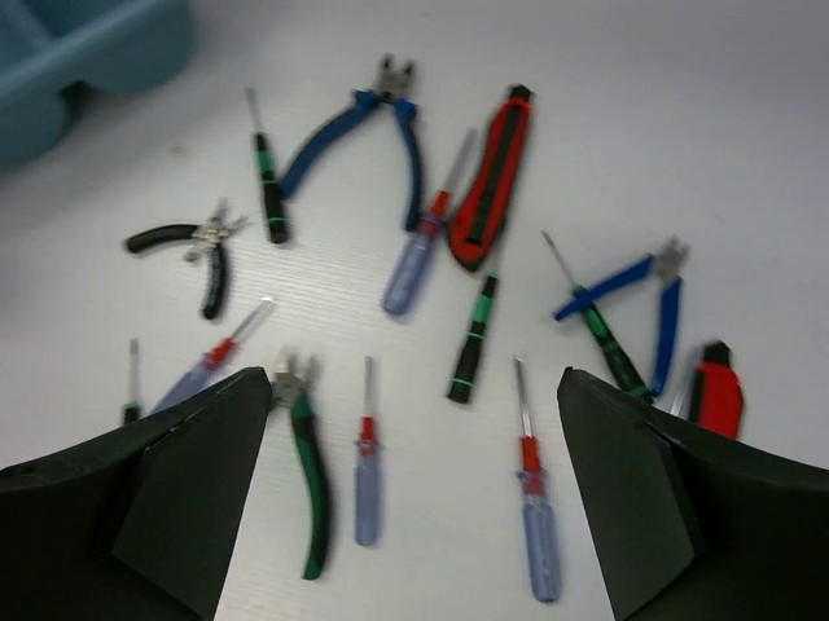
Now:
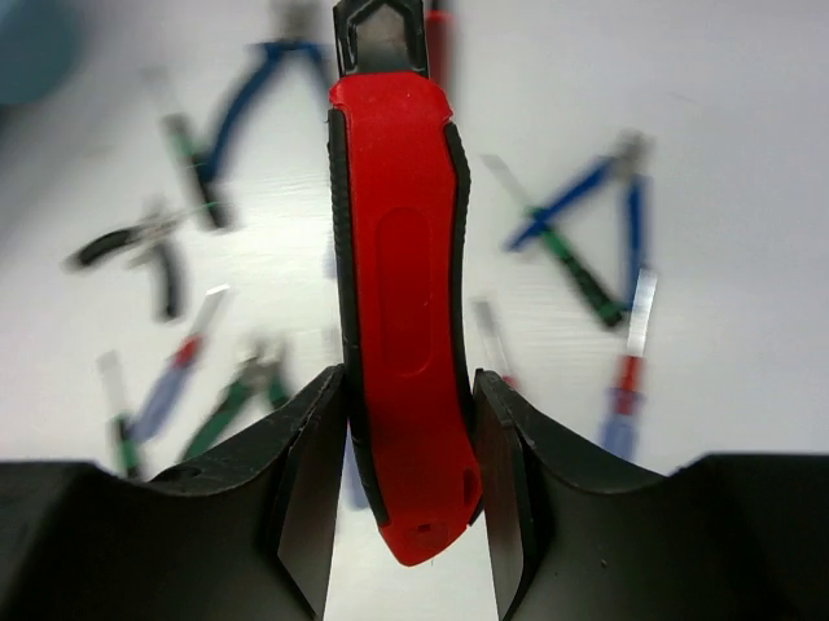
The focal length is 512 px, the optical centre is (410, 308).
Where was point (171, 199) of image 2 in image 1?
[235, 208]
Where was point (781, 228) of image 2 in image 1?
[795, 350]
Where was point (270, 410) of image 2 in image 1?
[292, 427]
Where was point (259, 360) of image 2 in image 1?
[290, 376]
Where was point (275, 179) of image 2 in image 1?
[344, 211]
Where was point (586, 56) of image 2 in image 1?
[642, 169]
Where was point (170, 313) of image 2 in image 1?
[211, 313]
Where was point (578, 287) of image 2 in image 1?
[608, 367]
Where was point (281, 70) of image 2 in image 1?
[372, 119]
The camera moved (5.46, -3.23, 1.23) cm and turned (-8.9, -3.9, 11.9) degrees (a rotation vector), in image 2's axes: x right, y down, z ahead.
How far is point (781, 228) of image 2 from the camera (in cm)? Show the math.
Match in image 1: (795, 350)
Lens distortion: small
Corrected for the turn = (795, 350) rotated by (8.9, 3.9, -11.9) degrees = (849, 181)
Shift in x = 849 - 781 = 68 px
Pixels from centre = 849 - 410 = 439 px
Depth = (focal length * move right - pixels from centre * move ahead) / shift = (512 * 5.46 - 439 * 1.23) / 68 = (2795.52 - 539.97) / 68 = 2255.55 / 68 = 33.2 cm
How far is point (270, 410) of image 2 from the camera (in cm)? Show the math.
Match in image 1: (292, 427)
Lens distortion: small
Corrected for the turn = (292, 427) rotated by (8.9, 3.9, -11.9) degrees = (348, 362)
Shift in x = 348 - 270 = 78 px
Pixels from centre = 348 - 410 = -62 px
Depth = (focal length * move right - pixels from centre * move ahead) / shift = (512 * 5.46 - (-62) * 1.23) / 78 = (2795.52 - (-76.26)) / 78 = 2871.78 / 78 = 36.8 cm
